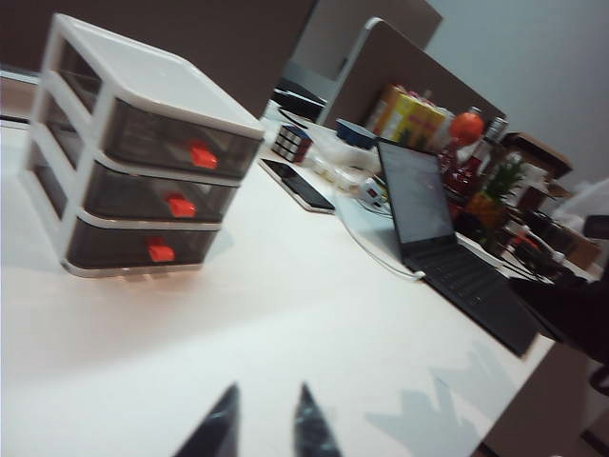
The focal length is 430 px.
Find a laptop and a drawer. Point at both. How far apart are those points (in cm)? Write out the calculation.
Laptop: at (458, 273), depth ≈ 78.0 cm
Drawer: at (119, 195), depth ≈ 32.9 cm
Offset in the image plane ≈ 42.2 cm
Depth offset = 78.0 - 32.9 = 45.1 cm
Straight-line distance = √(offset in the image plane² + depth offset²) = √(42.2² + 45.1²) = 61.8 cm
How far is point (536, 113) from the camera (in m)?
2.02
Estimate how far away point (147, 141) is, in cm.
31.4
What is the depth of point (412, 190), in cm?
81.5
